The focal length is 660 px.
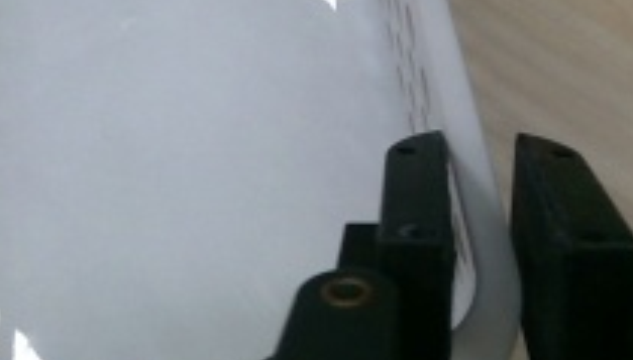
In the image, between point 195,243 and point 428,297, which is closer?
point 428,297

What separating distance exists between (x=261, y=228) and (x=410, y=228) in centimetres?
10.9

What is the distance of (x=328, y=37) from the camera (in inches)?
7.77

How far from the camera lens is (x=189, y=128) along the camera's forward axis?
7.74 inches

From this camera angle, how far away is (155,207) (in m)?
0.190

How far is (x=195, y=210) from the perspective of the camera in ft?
0.615

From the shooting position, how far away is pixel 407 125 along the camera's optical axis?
182mm

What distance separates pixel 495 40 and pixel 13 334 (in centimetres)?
15.3

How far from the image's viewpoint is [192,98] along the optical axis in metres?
0.200

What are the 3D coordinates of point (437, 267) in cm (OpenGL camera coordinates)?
(1.3, -1.0, -7.2)

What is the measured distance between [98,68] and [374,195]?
9.5cm

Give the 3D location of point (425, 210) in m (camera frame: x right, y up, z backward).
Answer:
(0.013, -0.004, -0.079)

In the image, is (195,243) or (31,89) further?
(31,89)

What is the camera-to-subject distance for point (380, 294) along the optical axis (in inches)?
2.71

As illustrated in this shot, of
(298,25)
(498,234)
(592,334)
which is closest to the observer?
(592,334)

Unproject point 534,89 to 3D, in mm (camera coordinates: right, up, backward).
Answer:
(62, 26, -180)

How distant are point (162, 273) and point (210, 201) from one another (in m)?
0.023

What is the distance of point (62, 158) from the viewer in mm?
201

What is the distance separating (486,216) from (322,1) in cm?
12.8

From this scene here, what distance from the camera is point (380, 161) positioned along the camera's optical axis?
18.2 cm

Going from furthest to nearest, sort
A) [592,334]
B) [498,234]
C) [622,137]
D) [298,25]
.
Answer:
[298,25] → [622,137] → [498,234] → [592,334]

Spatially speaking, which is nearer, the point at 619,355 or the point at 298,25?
the point at 619,355

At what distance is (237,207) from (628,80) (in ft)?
0.378
